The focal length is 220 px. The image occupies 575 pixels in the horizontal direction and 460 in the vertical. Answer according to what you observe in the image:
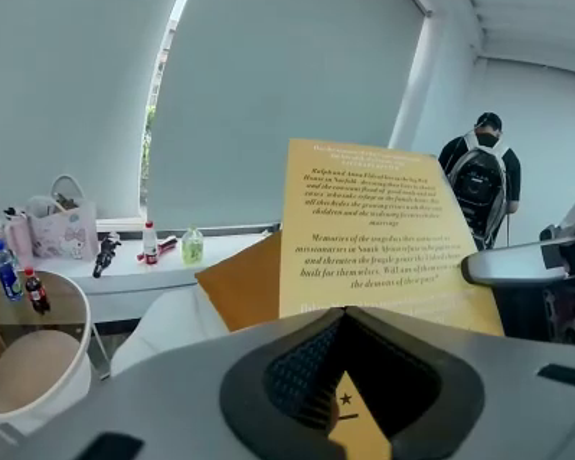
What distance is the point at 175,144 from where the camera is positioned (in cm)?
94.8

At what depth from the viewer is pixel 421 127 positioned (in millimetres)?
1544

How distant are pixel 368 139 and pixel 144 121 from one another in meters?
1.468

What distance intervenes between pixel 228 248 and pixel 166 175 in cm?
48.7

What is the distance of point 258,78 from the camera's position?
0.965 m

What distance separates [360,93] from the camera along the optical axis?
1.282 metres

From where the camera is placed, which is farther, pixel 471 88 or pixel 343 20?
pixel 471 88

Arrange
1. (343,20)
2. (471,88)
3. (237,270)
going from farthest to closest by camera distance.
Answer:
(471,88) > (343,20) > (237,270)

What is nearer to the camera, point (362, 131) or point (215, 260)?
point (215, 260)

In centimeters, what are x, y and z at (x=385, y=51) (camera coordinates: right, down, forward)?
(66.5, -133.5, 118.9)

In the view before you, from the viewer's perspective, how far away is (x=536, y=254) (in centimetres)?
8.6

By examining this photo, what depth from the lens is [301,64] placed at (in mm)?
1012

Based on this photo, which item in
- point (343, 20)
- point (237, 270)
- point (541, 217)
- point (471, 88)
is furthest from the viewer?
point (471, 88)

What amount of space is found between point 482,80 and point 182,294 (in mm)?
3392

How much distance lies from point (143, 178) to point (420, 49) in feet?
7.707

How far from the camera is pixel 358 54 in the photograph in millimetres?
1115

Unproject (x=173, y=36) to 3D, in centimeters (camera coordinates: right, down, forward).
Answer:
(-53.6, -79.0, 70.9)

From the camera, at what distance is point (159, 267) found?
0.977 metres

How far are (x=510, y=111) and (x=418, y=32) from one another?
144.2 cm

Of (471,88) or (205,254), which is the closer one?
(205,254)

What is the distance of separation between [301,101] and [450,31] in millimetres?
1716

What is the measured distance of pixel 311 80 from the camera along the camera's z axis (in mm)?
1087

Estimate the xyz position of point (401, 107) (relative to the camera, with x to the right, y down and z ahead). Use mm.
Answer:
(998, -1123, 1605)
